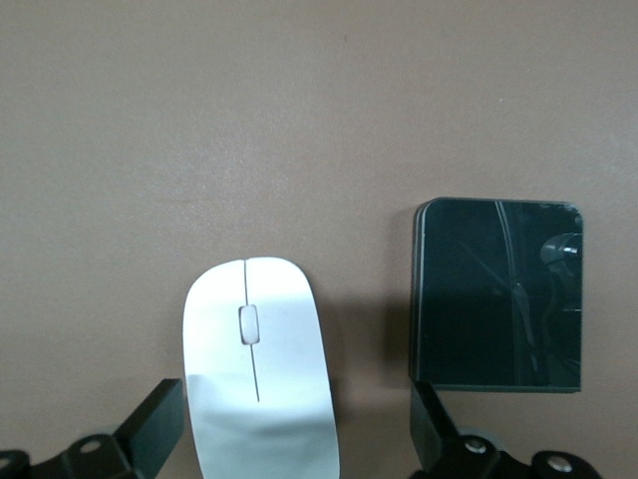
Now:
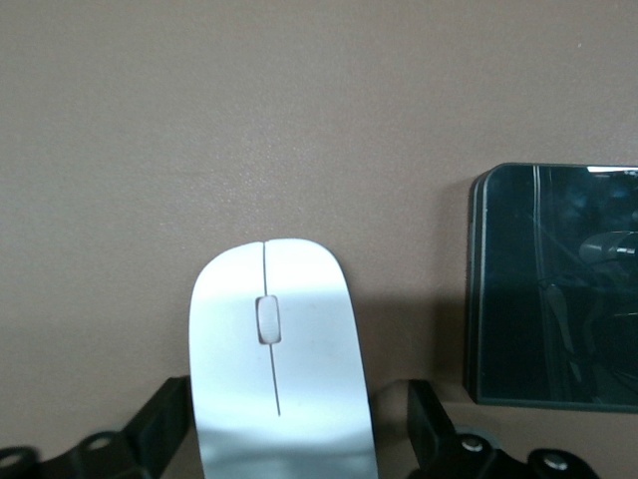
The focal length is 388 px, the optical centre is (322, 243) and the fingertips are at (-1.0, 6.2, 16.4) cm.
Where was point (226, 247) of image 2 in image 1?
[213, 264]
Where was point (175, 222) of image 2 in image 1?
[168, 242]
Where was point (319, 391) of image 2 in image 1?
[290, 381]
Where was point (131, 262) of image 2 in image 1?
[129, 276]
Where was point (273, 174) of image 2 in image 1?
[252, 201]
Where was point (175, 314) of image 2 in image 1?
[169, 320]
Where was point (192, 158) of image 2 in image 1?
[183, 187]
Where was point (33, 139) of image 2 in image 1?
[40, 168]
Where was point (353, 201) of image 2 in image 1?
[319, 224]
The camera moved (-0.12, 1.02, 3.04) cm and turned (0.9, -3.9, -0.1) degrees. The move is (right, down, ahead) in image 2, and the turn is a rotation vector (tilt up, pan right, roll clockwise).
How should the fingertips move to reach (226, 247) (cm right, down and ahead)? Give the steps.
In image 1: (213, 264)
Lens distortion: small, but the shift is too small to rely on once the turn is undone
Depth by eye ~ 14.9 cm
Right of the camera = (x - centre x) * depth / focal length = (226 - 322) * 14.9 / 388 = -3.7 cm
Down from the camera = (y - centre y) * depth / focal length = (247 - 243) * 14.9 / 388 = 0.2 cm
From the fingertips = (right, down, depth) - fingertips = (-3.7, 0.2, 14.9) - (-1.0, 6.2, 16.4) = (-2.7, -6.0, -1.5) cm
Would closing now pinch that exact spot? no
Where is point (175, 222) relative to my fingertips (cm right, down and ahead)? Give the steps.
In image 1: (168, 242)
Lens distortion: small
Corrected for the turn = (168, 242) rotated by (-0.9, 3.9, 0.1) degrees = (198, 248)
Disparity in y = 248 - 222 = 26 px
Pixels from centre = 248 - 243 = 5 px
Depth = (focal length * move down - pixels from centre * move ahead) / disparity = (388 * 1.02 - 5 * 3.04) / 26 = (395.76 - 15.2) / 26 = 380.56 / 26 = 14.6 cm
Right of the camera = (x - centre x) * depth / focal length = (175 - 322) * 14.6 / 388 = -5.5 cm
Down from the camera = (y - centre y) * depth / focal length = (222 - 243) * 14.6 / 388 = -0.8 cm
From the fingertips = (right, down, depth) - fingertips = (-5.5, -0.8, 14.6) - (-1.0, 6.2, 16.4) = (-4.5, -7.0, -1.8) cm
Would closing now pinch that exact spot? no
